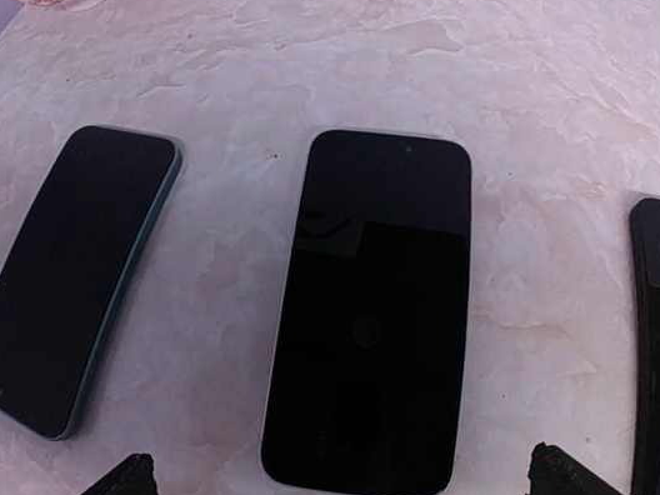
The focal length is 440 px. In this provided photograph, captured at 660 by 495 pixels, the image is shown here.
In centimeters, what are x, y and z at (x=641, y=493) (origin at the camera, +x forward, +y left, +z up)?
(12.9, -12.8, -10.0)

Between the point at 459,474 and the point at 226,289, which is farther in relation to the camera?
the point at 226,289

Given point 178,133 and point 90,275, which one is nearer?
point 90,275

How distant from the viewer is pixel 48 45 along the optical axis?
247 mm

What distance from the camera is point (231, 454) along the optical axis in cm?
15.2

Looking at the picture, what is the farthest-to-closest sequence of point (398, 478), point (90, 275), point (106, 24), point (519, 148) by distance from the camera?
1. point (106, 24)
2. point (519, 148)
3. point (90, 275)
4. point (398, 478)

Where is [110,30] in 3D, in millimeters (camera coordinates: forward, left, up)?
(245, 146, 145)

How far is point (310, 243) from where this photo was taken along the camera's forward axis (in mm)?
172

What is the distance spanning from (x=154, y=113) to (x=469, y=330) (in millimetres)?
186

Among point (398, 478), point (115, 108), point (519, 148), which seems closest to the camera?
point (398, 478)

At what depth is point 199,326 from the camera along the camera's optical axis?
171 mm

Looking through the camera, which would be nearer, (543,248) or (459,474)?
(459,474)

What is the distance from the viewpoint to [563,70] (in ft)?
0.70

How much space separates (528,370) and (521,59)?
167 mm

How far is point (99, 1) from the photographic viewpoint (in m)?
0.26

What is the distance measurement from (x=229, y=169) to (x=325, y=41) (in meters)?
0.09

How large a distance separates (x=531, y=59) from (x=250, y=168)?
0.17 metres

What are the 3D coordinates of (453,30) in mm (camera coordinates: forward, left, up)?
(225, -70, 124)

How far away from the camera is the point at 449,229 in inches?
6.69

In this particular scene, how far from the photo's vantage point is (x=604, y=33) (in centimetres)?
22.7

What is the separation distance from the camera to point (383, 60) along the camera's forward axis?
0.713ft

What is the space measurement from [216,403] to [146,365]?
0.03m

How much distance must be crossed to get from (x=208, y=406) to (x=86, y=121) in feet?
0.55
